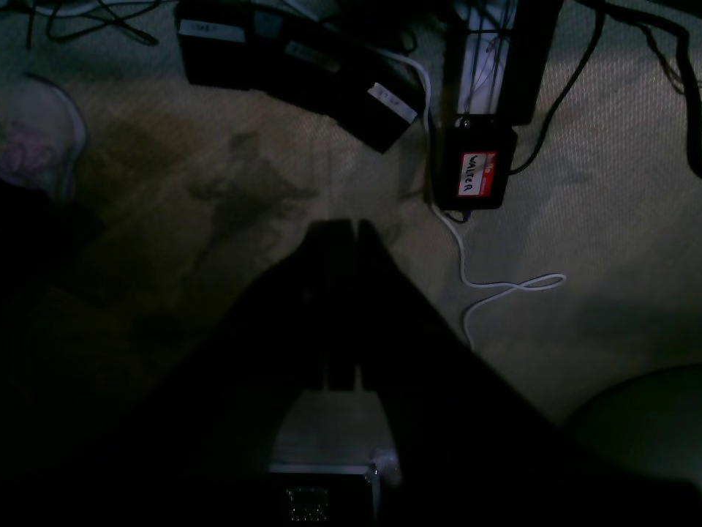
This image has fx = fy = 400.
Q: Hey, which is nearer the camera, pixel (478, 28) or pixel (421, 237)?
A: pixel (478, 28)
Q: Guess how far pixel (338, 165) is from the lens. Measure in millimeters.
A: 678
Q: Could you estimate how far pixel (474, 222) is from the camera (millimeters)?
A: 780
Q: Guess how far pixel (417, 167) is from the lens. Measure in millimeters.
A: 683
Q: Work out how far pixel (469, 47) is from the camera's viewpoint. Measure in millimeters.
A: 569
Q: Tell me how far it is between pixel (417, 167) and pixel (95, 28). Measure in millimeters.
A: 519
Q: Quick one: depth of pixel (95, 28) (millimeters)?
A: 544
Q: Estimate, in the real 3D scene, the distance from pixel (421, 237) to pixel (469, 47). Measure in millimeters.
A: 325
